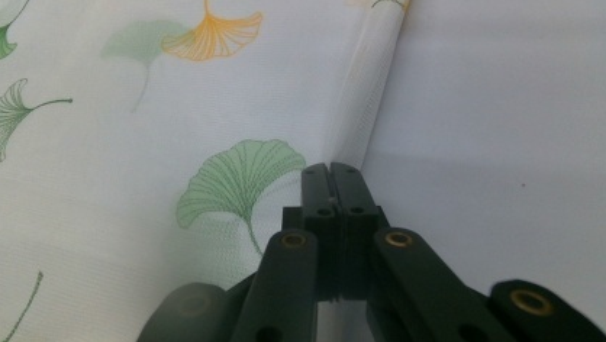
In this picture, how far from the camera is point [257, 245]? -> Around 12 cm.
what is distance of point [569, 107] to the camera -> Around 11 cm.
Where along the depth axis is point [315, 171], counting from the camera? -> Around 10 cm.
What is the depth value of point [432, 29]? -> Around 14 cm.
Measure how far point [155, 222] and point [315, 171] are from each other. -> Around 8 cm.
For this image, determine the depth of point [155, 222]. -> Around 13 cm.
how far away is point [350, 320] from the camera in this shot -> Around 9 cm.
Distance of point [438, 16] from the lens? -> Around 14 cm.
